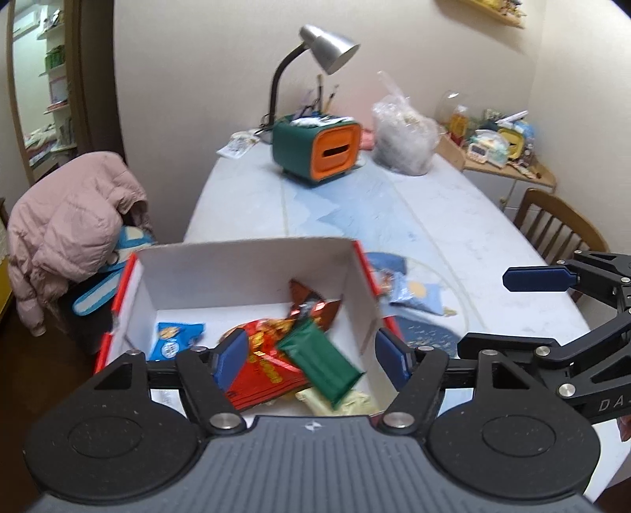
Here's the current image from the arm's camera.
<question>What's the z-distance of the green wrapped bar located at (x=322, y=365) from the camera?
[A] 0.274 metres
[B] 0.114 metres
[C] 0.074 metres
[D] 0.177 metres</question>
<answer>A</answer>
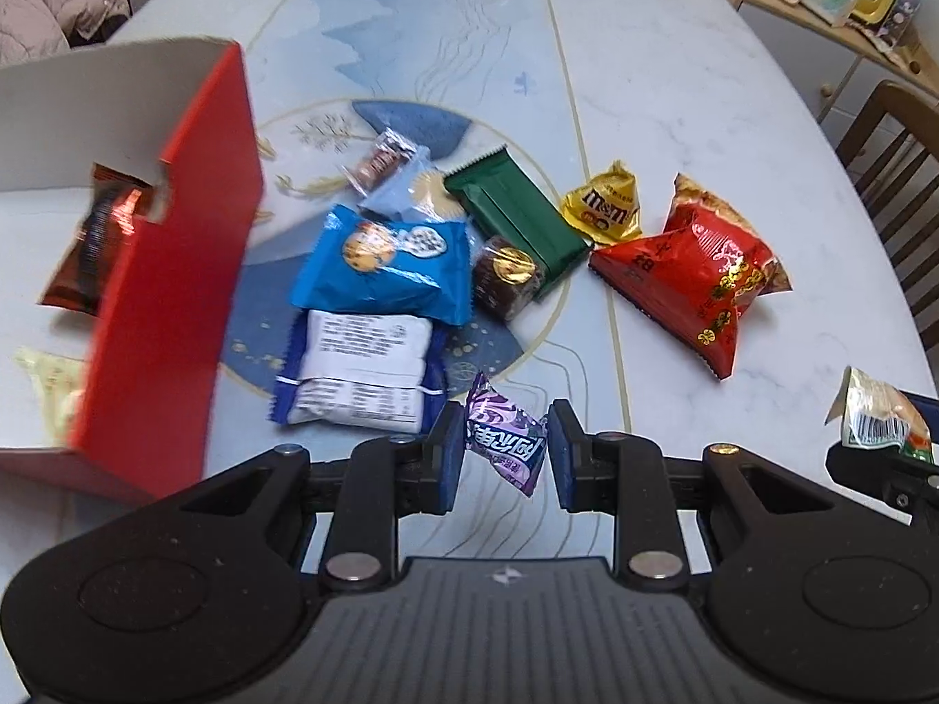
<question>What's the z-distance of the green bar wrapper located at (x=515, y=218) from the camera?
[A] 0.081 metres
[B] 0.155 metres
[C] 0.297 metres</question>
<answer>C</answer>
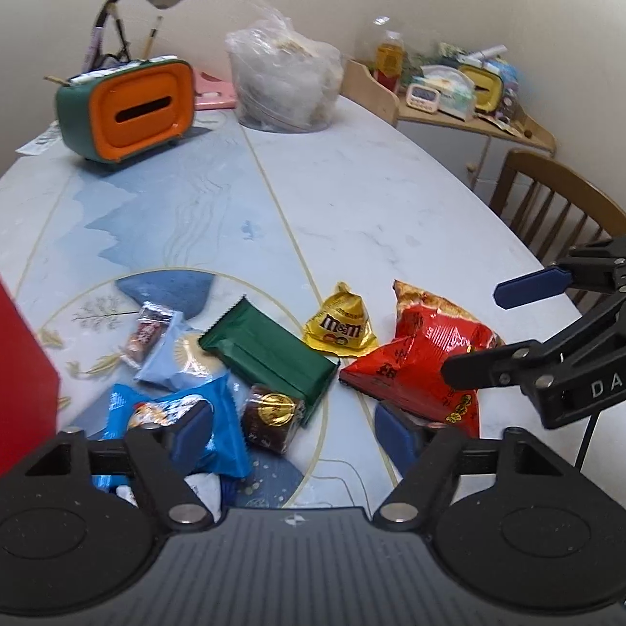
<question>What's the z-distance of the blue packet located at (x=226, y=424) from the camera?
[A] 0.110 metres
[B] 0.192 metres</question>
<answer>B</answer>
